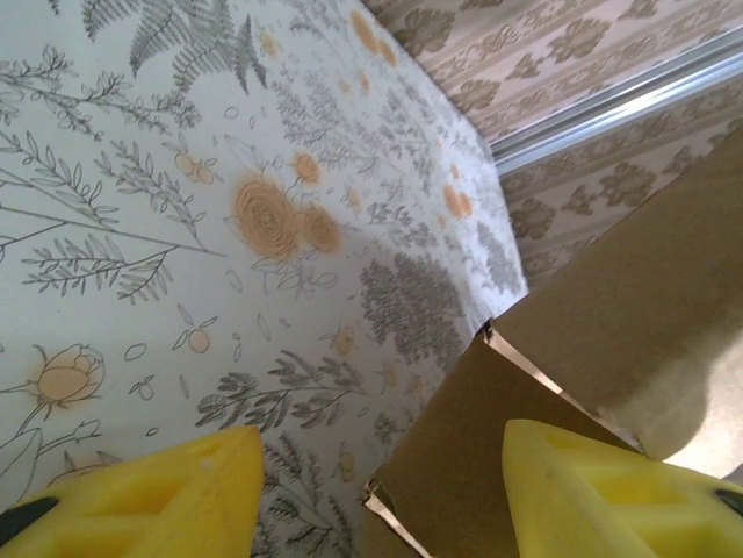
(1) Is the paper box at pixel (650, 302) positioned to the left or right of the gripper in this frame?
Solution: I'd say right.
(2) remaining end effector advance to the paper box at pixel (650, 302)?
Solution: About 0.010 m, forward only.
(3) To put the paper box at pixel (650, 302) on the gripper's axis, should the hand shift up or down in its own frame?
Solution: Move up.
